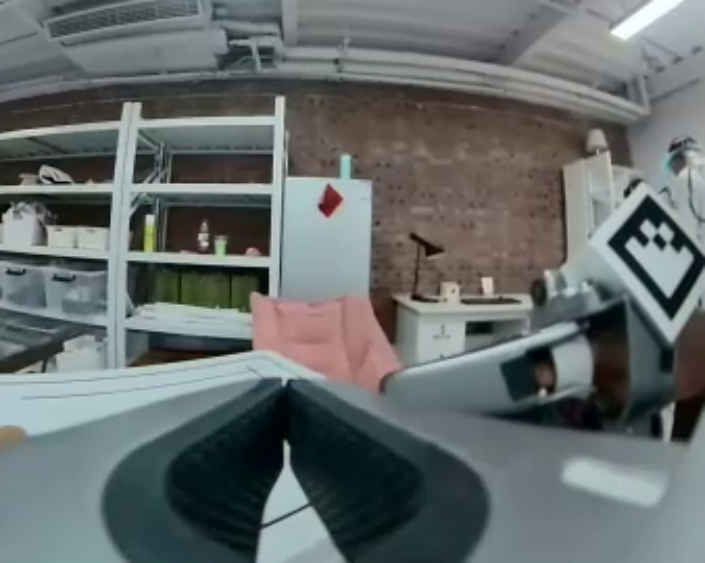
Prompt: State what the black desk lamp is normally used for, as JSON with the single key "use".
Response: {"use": "lighting up a desk or work area"}

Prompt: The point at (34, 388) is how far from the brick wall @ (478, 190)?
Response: 3.05 metres

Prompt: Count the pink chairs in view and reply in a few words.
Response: One pink chair

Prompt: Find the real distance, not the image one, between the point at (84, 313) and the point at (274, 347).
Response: 1.33 metres

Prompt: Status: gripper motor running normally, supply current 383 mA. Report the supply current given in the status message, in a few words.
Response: 383 mA

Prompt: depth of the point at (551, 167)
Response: 2.83 metres

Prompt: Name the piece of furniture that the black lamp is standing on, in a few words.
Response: The white desk

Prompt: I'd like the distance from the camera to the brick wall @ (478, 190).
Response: 2.71 metres

